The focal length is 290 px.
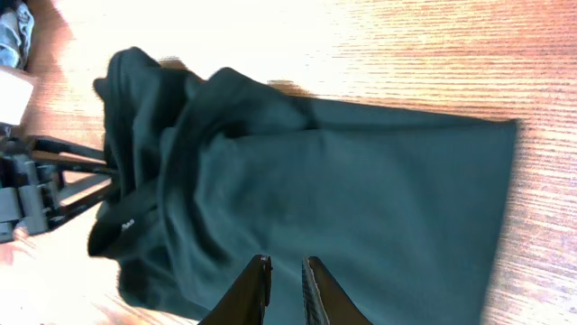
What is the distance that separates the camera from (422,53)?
0.586ft

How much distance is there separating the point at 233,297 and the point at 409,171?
0.154 m

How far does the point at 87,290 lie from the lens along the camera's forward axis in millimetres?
391

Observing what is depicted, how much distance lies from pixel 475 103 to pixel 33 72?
1.630 feet

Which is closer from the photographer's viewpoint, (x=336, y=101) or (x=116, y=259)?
(x=336, y=101)

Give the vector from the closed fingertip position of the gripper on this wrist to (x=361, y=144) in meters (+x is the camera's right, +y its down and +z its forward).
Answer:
(0.051, -0.046, 0.102)

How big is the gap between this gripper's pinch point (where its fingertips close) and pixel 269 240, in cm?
14.5

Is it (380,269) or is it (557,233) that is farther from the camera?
(380,269)

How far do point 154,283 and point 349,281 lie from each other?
0.668 feet

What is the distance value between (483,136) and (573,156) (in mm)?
42

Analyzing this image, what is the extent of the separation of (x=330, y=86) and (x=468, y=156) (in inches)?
3.87

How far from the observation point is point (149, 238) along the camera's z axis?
0.288 meters

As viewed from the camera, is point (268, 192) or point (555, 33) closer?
point (555, 33)

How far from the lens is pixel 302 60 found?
21.4cm

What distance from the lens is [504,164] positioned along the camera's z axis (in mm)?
167

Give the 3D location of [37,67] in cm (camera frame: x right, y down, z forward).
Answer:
(-32.1, -12.2, 37.5)

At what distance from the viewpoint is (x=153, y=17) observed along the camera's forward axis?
27.4 centimetres

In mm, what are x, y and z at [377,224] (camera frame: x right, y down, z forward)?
(63, 43, 201)

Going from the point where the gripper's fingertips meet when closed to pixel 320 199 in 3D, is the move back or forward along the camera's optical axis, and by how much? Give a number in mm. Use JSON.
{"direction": "forward", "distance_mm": 123}

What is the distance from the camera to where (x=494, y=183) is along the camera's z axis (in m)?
0.170

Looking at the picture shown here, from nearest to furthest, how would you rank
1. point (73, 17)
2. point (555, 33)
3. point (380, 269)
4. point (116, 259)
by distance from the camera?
point (555, 33), point (380, 269), point (116, 259), point (73, 17)

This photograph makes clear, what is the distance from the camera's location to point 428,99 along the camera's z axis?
180 mm

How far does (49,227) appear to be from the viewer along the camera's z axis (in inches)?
9.30

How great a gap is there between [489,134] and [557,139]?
0.102ft

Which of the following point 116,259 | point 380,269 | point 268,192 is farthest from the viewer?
point 116,259

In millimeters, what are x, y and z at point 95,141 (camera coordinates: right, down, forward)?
(-223, -24, 339)

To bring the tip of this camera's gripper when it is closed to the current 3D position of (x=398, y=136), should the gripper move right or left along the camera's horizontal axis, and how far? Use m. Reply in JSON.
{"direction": "right", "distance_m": 0.072}
